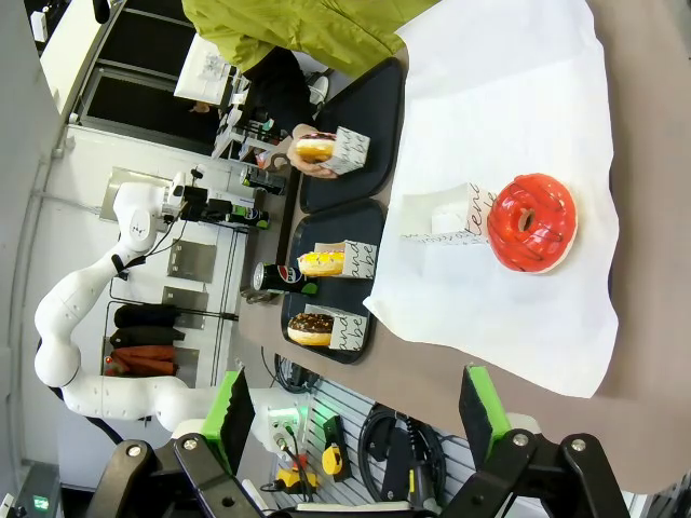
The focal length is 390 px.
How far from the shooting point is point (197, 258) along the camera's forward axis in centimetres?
363.4

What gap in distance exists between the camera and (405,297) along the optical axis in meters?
0.472

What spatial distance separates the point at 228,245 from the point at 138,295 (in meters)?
1.022

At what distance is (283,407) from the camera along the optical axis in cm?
100.9

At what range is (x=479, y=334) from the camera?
0.373 meters

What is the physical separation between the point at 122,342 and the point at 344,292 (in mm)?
3320

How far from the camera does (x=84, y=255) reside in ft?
10.314

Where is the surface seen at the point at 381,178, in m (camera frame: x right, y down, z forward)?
(0.056, -0.140, 0.611)

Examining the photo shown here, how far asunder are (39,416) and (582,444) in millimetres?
4458

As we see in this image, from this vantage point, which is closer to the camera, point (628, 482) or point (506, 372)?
point (628, 482)

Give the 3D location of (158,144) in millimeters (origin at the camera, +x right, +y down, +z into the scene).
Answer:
(-1852, -1208, 3421)

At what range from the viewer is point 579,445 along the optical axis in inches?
3.67

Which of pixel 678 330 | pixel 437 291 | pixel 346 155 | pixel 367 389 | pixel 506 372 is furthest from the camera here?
pixel 346 155

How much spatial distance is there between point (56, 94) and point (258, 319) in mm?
3564

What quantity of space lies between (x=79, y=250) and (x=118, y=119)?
4.408 ft

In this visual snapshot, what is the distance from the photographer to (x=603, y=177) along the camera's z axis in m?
0.270

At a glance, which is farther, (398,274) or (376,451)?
(376,451)

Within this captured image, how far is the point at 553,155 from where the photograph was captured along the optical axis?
0.332 metres

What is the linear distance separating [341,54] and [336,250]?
406 mm

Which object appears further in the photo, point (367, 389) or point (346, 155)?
point (346, 155)

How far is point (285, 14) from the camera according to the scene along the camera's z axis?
1.995 feet

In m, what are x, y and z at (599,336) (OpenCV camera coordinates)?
(0.200, 0.055, 0.260)

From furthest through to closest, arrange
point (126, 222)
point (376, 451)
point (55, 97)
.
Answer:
point (55, 97) → point (126, 222) → point (376, 451)
